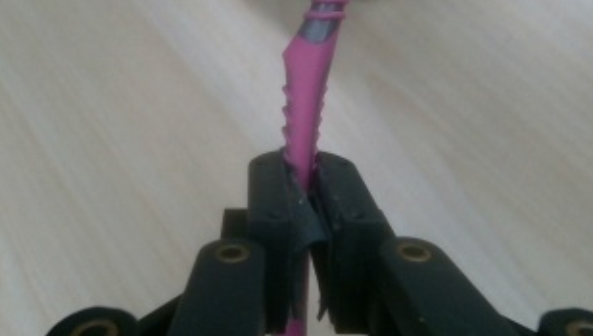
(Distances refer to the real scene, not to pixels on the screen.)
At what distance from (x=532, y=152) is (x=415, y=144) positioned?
51 mm

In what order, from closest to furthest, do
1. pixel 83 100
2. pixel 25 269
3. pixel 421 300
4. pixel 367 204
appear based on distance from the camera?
pixel 421 300 < pixel 367 204 < pixel 25 269 < pixel 83 100

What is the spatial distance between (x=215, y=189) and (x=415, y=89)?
10.6cm

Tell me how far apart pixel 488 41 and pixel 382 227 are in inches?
6.70

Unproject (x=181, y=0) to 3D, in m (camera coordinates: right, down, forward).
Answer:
(-0.062, -0.090, 0.216)

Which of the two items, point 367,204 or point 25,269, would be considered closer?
point 367,204

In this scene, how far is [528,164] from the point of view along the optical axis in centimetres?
19.5

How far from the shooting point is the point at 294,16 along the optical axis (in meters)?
0.214

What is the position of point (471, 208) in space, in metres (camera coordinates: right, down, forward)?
(0.075, 0.017, 0.189)

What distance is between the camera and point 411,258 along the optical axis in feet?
0.236

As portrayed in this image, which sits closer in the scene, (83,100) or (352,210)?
(352,210)

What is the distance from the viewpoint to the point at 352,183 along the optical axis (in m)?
0.090

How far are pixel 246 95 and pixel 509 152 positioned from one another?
123 millimetres

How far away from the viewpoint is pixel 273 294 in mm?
78

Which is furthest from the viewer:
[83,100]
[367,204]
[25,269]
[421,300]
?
[83,100]

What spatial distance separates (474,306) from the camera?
6.1 centimetres

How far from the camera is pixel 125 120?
0.199 m

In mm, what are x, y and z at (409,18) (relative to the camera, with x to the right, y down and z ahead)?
(57, -76, 214)

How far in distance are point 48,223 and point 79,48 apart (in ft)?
0.303

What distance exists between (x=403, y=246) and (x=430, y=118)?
0.138m

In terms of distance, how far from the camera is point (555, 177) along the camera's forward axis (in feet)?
0.633

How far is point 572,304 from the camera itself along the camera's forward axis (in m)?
0.180
